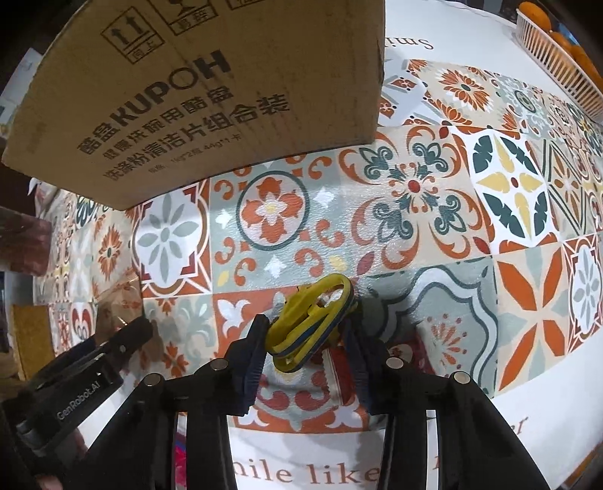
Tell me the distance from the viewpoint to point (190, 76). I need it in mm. 64
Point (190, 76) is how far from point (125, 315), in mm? 172
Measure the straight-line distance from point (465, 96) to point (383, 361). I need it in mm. 219
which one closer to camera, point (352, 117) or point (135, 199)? point (352, 117)
